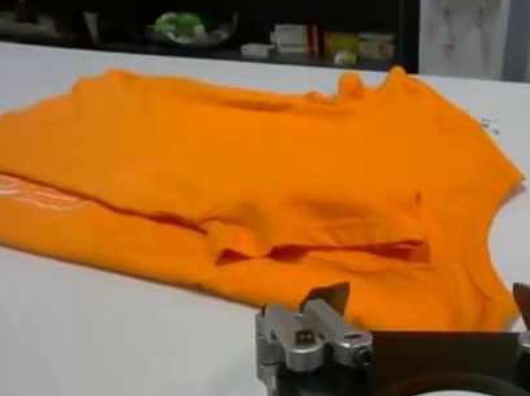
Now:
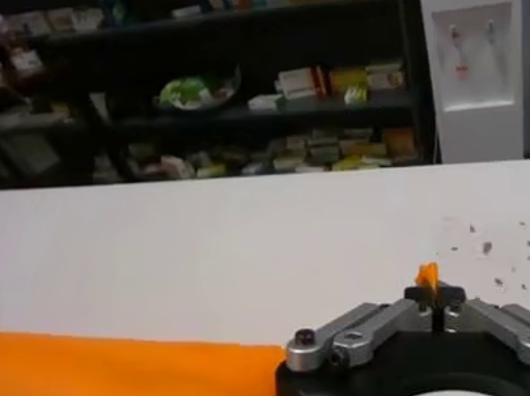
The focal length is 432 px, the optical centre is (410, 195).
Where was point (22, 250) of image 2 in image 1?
[30, 80]
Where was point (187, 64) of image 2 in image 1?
[186, 2]
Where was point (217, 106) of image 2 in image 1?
[210, 45]
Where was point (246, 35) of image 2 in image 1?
out of view
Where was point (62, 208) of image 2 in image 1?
[67, 60]
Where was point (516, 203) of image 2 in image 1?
[465, 99]
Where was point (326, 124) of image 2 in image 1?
hidden
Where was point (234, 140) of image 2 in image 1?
hidden
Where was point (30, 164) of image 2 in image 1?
hidden
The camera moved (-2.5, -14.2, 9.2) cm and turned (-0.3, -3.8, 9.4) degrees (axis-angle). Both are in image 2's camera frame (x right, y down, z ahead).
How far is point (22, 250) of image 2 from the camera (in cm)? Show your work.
Same point in image 1: (30, 80)
Lens distortion: too large to triangulate
Depth ≈ 51.3 cm
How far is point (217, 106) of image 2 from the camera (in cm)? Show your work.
Same point in image 1: (210, 45)
Lens distortion: small
With the camera's turn undone = (210, 45) rotated by (0.3, 3.8, -9.4) degrees = (222, 78)
Shift in y = 78 − 106 = -28 px
Pixels from centre = 78 − 195 = -117 px
Depth = (focal length × move down − pixels from centre × move ahead) ÷ shift = (432 × (-14.2) − (-117) × 9.2) ÷ (-28) = (-6134.4 − (-1076.4)) ÷ (-28) = -5058 ÷ (-28) = 180.6 cm
